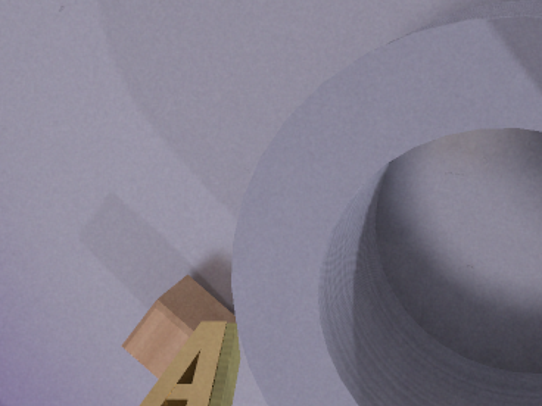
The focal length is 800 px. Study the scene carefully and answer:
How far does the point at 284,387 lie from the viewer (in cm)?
17.5

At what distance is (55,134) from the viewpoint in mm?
236

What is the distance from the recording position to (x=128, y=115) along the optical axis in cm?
22.5

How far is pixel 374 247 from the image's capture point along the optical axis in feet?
0.680

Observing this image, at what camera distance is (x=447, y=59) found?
0.141 meters

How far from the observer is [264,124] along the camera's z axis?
21.1cm

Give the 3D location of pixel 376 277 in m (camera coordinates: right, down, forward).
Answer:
(0.027, 0.019, 0.205)

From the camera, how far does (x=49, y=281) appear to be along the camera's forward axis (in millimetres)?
254

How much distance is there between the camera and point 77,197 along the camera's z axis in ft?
0.788

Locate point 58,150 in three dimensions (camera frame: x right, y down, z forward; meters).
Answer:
(-0.062, -0.015, 0.238)
